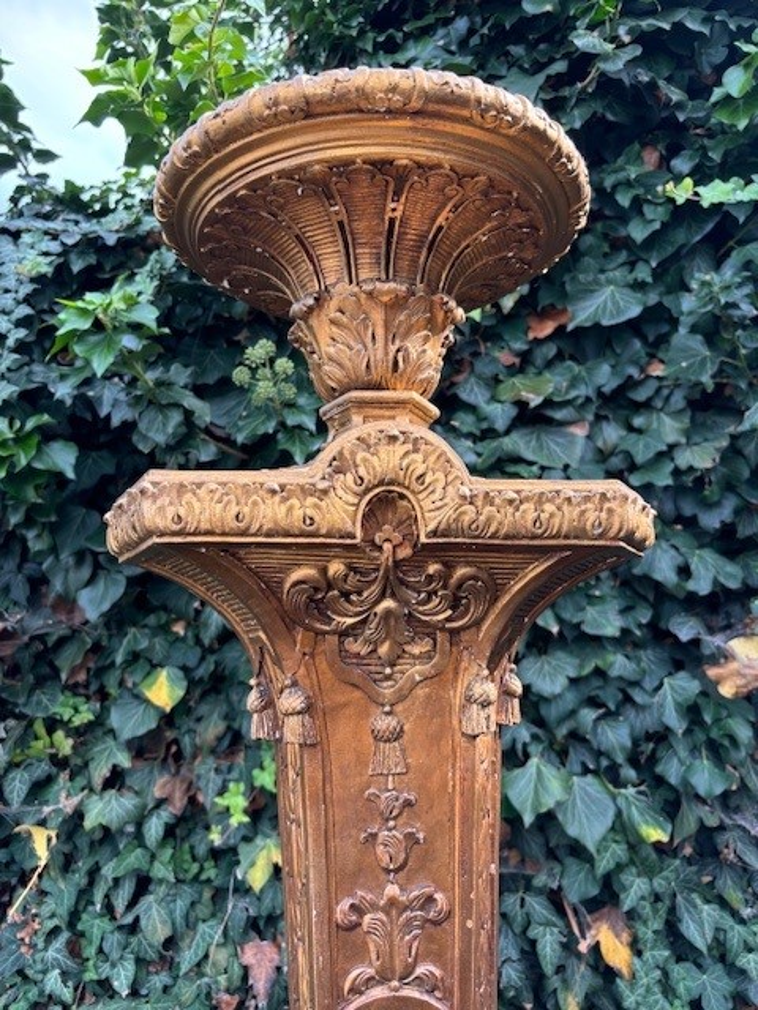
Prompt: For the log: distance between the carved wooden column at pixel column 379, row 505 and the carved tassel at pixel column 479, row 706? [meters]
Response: It comes to 0.171 m.

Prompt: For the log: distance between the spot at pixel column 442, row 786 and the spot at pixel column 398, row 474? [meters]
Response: It comes to 0.245 m.

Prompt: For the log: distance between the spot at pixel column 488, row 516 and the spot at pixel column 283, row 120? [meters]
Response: It comes to 0.300 m.

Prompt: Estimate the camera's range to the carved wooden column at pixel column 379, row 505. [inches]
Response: The carved wooden column at pixel column 379, row 505 sits about 32.7 in away.

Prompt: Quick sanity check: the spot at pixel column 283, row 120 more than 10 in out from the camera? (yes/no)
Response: yes

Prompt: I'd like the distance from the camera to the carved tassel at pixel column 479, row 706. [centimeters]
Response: About 87.6 cm.

